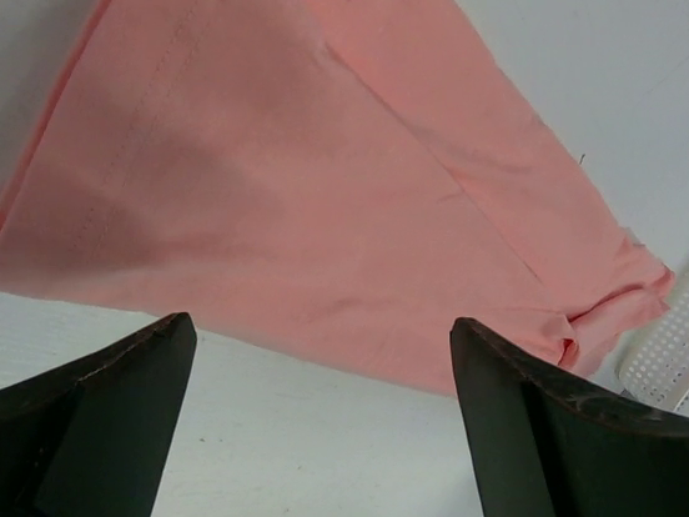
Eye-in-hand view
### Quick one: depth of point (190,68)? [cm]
The camera is 16.3cm from point (190,68).

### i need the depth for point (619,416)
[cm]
About 7.4cm.

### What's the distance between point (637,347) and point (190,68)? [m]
0.697m

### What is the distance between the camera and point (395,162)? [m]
Approximately 0.244m.

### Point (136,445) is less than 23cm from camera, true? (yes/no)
yes

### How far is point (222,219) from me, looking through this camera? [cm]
Roughly 19.6cm.

